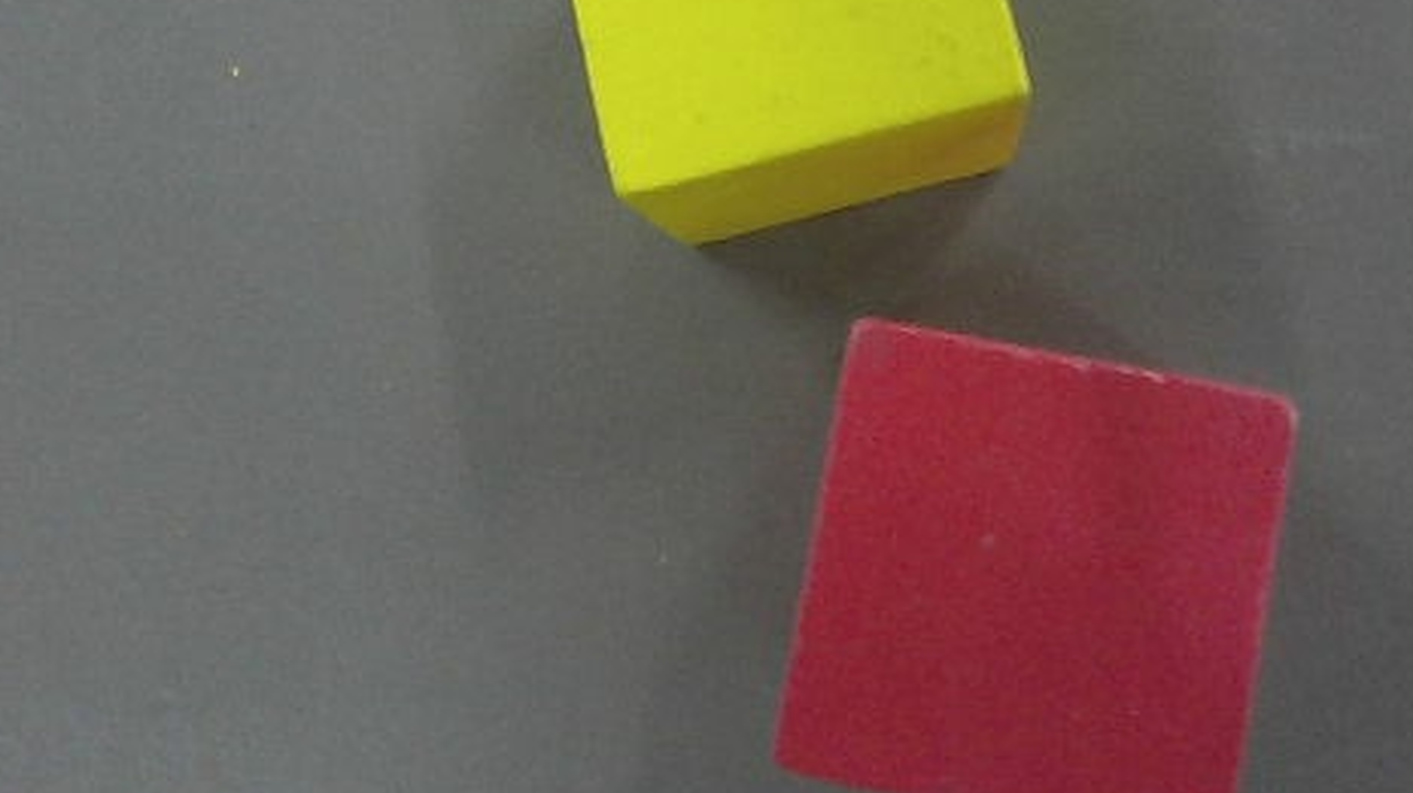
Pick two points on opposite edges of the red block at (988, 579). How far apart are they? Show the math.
Actual size ≈ 5.0 cm
Edges: (813, 547), (1259, 629)
Size in pixels = √((1259 − 813)² + (629 − 547)²) = 453 px
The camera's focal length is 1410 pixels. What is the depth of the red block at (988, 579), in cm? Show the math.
Depth = focal length × actual size ÷ size in pixels = 1410 × 5.0 ÷ 453 = 15.6 cm
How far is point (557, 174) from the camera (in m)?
0.216
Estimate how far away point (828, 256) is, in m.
0.211
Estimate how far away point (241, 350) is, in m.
0.218
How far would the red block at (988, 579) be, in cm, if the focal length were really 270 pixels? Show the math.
Depth = focal length × actual size ÷ size in pixels = 270 × 5.0 ÷ 453 = 3.0 cm
